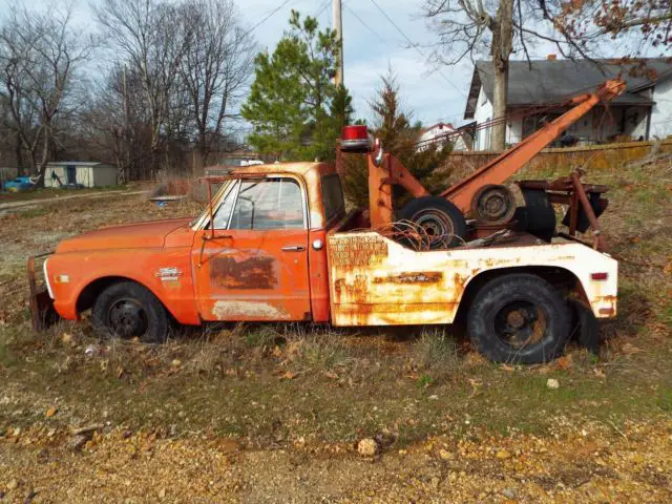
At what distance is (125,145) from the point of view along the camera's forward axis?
135 ft

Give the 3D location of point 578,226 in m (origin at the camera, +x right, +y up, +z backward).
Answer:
(2.43, 0.26, -4.82)

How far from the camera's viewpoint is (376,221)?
456cm

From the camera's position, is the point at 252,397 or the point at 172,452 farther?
the point at 252,397

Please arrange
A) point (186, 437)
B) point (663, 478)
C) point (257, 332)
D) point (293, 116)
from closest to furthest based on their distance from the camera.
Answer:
point (663, 478), point (186, 437), point (257, 332), point (293, 116)

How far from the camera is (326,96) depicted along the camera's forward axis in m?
13.5

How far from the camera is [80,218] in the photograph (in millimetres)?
14242

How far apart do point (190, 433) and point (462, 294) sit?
7.73 ft

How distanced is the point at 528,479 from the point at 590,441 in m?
0.64

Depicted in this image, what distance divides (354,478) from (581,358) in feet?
7.59

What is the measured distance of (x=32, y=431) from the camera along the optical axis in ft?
11.3

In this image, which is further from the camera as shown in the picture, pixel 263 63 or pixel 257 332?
pixel 263 63

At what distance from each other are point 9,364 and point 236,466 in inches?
111

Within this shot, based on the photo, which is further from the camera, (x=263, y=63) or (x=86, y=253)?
(x=263, y=63)

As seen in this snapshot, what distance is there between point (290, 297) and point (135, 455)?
1.69 meters

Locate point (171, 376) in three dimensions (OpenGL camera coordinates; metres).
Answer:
(-1.40, -1.06, -4.09)

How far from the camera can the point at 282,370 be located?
417 centimetres

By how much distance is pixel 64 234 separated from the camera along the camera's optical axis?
11305 mm

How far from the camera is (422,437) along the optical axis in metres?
3.17

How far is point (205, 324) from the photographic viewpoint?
16.4 feet

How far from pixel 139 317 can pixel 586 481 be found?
388 cm

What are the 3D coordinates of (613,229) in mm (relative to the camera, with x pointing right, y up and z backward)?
(4622, 376, -7988)

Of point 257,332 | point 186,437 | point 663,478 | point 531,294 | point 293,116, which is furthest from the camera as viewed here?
point 293,116
